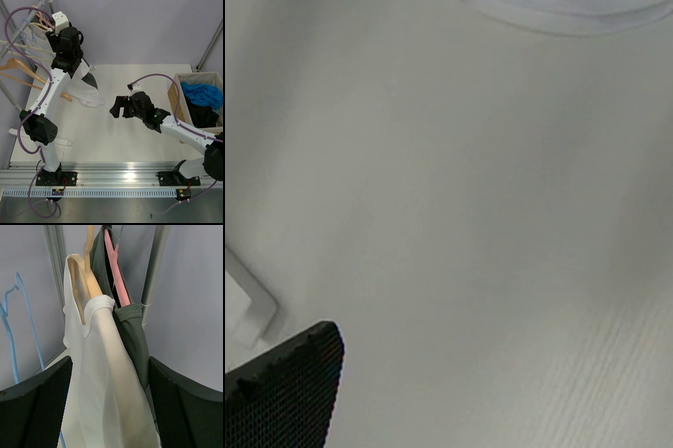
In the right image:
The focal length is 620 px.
The picture puts the table located at [534, 185] at a depth of 34.6 cm.
The distance separating the point at [384, 178] and the point at [532, 59] is roughly 12.0 cm.
The point at [384, 178] sits 40.8 cm from the camera.
